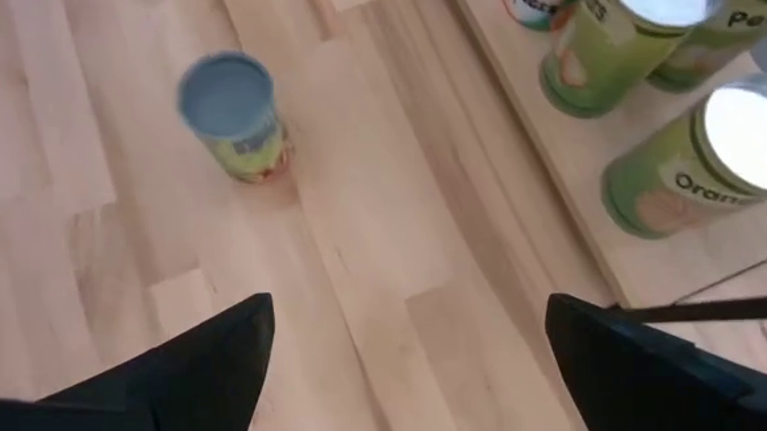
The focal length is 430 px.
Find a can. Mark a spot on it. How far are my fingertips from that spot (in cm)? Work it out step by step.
Where the fingertips would meet: pixel (419, 310), depth ≈ 10.9 cm
Can: pixel (718, 161), depth ≈ 21.4 cm
Ahead = object depth − fingertip depth = 21.4 − 10.9 = 10.5 cm
Right of the fingertips ≈ 16.0 cm
Down from the fingertips ≈ -5.6 cm
Distance = √(ahead² + right² + down²) = √(10.5² + 16.0² + (-5.6)²) = 19.9 cm
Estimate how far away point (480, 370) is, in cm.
32.8
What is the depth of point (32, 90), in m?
0.374
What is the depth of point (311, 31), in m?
0.396
